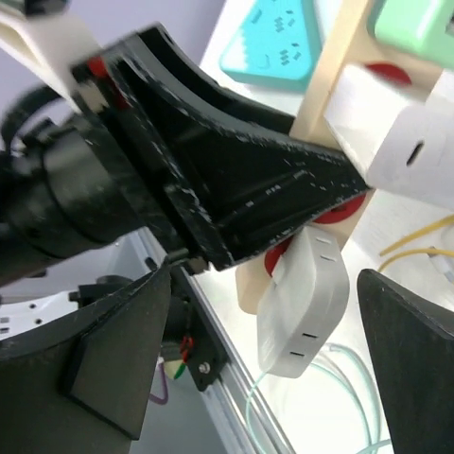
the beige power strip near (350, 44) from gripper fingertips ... 4 inches.
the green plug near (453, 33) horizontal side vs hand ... Right.
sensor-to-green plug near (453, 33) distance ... 4 inches.
